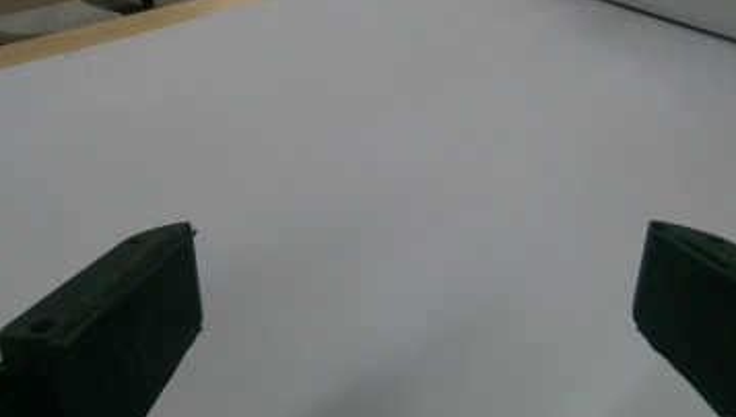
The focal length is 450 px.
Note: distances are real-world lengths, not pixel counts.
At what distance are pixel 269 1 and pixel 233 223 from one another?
0.26 meters

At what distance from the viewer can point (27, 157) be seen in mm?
233

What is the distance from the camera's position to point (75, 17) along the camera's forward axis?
1.52 m

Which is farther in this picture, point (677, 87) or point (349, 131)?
point (677, 87)

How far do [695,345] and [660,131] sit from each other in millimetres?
215

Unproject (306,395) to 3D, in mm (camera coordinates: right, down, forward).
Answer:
(-20, 61, 145)

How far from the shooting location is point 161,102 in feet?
0.89

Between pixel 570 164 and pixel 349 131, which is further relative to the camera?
pixel 349 131

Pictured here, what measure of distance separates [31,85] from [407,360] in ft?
0.96

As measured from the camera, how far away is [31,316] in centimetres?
5.9

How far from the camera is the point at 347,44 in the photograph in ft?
1.06

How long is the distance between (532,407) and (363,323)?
0.06 metres

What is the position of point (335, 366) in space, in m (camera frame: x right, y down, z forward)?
(-0.011, 0.054, 0.152)

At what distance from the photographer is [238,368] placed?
15.1cm

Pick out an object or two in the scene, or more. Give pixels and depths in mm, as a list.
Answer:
- white sheet [417,296]: 172 mm

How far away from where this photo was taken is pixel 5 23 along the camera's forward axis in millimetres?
1397

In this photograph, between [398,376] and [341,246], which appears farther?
[341,246]

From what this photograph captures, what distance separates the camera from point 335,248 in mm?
188
